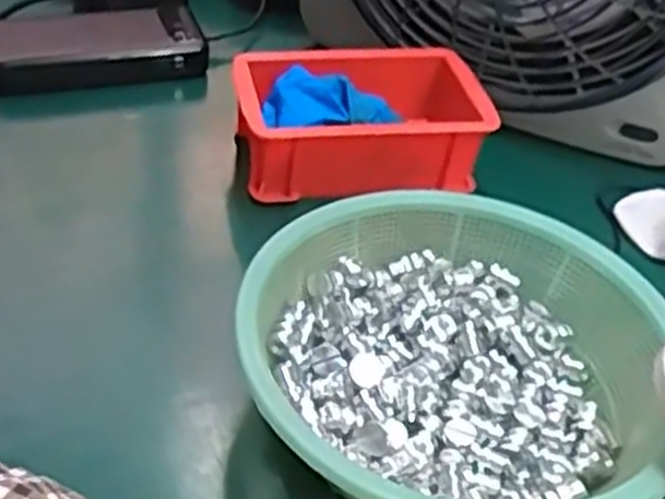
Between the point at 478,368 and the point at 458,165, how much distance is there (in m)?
0.161

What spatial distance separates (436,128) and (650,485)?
25.0cm

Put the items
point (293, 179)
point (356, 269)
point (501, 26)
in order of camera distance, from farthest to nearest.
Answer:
point (501, 26), point (293, 179), point (356, 269)

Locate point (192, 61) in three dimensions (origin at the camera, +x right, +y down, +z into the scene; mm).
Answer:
(-102, -137, 624)

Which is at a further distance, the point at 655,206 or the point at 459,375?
the point at 655,206

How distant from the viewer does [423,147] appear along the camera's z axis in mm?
527

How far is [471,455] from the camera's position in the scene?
0.389m

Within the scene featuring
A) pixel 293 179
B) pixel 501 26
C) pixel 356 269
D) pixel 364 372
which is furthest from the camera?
pixel 501 26

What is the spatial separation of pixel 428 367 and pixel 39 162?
0.371 meters

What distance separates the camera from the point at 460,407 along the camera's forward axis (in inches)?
16.12

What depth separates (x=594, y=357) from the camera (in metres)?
0.434

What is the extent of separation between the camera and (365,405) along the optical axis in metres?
0.385

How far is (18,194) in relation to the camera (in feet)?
2.172

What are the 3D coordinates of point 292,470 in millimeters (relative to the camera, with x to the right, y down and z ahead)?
(-19, 102, 400)

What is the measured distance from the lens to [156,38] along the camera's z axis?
624mm

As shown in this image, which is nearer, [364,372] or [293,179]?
[364,372]

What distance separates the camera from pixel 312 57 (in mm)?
570

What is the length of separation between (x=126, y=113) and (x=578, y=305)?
35.5 centimetres

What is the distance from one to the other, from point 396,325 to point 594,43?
259mm

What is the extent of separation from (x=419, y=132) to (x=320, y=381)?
0.612 feet

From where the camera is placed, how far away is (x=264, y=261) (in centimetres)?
40.0

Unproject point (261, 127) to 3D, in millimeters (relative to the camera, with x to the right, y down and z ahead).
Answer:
(-42, -71, 506)

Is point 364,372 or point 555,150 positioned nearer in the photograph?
point 364,372
